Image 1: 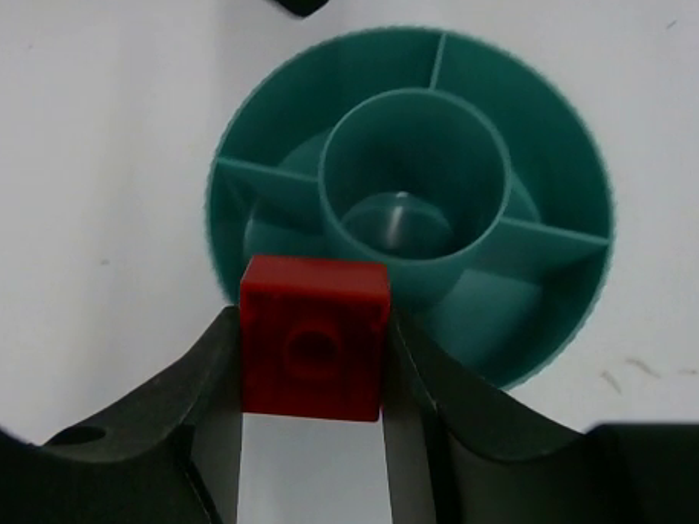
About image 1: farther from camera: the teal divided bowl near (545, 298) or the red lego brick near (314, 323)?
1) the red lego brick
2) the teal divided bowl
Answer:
2)
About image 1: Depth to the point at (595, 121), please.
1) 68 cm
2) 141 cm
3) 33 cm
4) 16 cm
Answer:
3)
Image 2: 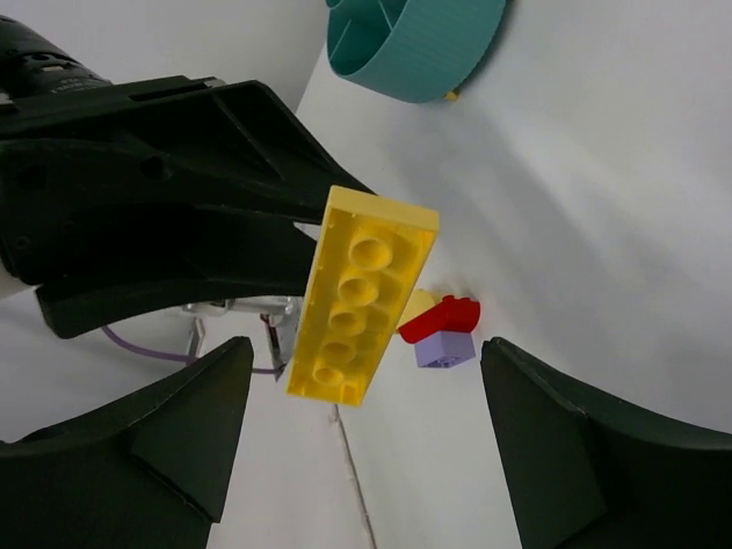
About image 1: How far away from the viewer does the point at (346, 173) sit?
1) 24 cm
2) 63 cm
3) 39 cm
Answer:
1)
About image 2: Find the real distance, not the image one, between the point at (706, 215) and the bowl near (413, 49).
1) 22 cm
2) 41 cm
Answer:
1)
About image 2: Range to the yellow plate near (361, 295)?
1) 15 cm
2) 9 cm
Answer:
1)
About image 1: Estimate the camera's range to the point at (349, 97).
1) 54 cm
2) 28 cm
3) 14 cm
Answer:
2)
